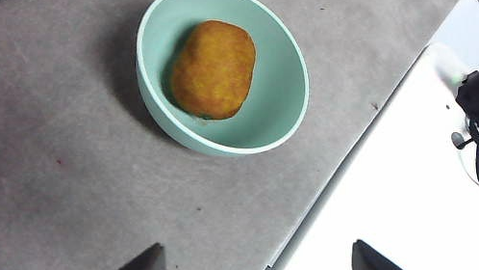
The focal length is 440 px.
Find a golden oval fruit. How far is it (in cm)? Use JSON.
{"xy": [215, 67], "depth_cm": 28.6}
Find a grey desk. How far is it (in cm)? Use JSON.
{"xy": [62, 157], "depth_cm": 26.8}
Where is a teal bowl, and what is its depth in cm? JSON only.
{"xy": [282, 86], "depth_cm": 32.2}
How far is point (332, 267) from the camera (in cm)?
33.5
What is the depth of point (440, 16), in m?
0.52
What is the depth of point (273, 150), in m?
0.35
